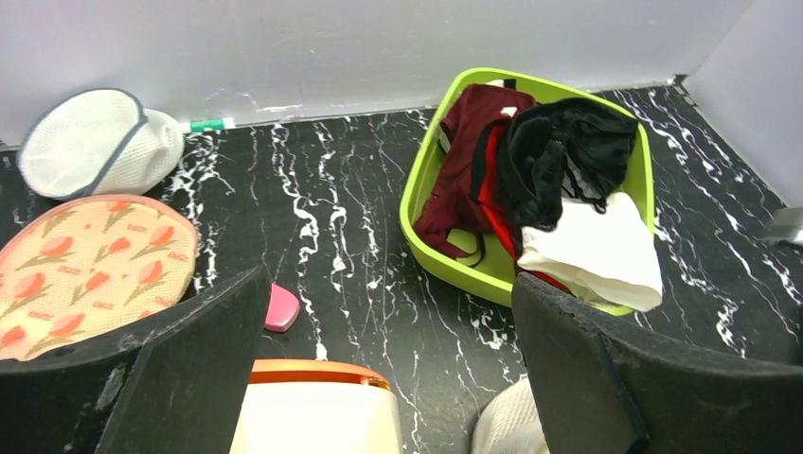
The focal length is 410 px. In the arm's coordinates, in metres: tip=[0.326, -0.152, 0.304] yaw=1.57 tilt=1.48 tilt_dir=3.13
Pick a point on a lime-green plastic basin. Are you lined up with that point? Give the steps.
Lime-green plastic basin: pixel (486, 279)
Where the gripper would land if it went straight down: (359, 425)
Error right in the image: about 0.115 m
Error up in the image: about 0.122 m
Image right, in the arm's axes = (cos(yaw), sin(yaw)) = (cos(1.57), sin(1.57)) = (0.001, 1.000)
Image up, in the arm's axes = (-sin(yaw), cos(yaw)) = (-1.000, 0.001)
Move = error right * image right + error up * image up = 0.115 * (0.001, 1.000) + 0.122 * (-1.000, 0.001) = (-0.122, 0.115) m
Target = tip + move = (0.326, -0.152) + (-0.122, 0.115) = (0.204, -0.037) m
Length of the move = sqrt((-0.122)^2 + 0.115^2) = 0.168 m
Lined up (within 0.02 m)? 0.168 >= 0.02, so no
